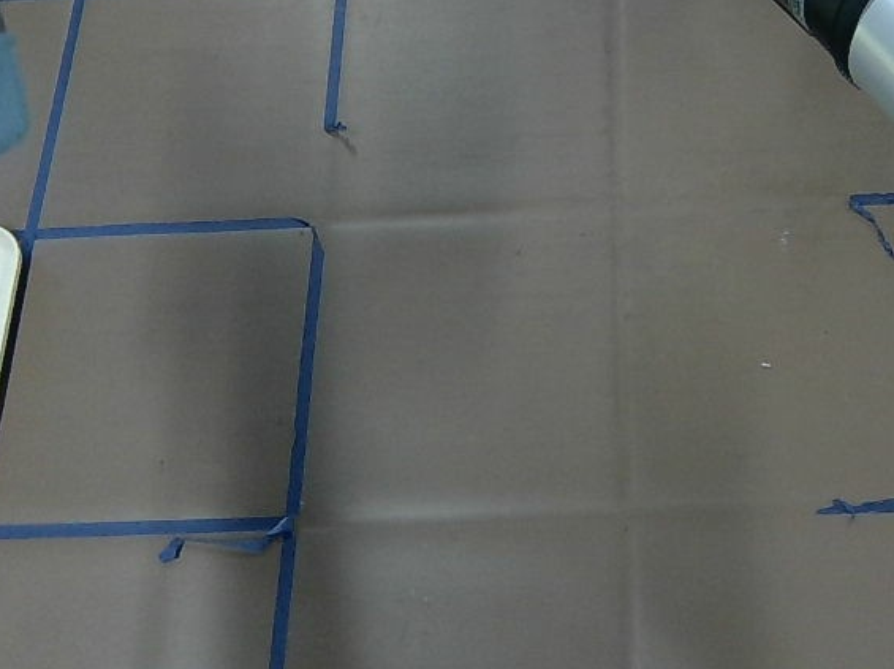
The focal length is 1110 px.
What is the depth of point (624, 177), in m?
0.895
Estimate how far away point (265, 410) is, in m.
0.834
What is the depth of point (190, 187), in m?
0.912
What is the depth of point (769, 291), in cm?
84.6
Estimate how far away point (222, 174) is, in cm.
91.4
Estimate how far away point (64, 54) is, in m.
0.980
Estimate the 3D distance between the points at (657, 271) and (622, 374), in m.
0.087
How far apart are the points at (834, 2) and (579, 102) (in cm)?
50.6
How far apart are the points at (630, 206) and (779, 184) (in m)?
0.120
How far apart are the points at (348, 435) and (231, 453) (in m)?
0.088
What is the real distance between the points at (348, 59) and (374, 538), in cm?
40.8
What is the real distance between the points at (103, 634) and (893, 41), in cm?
68.1
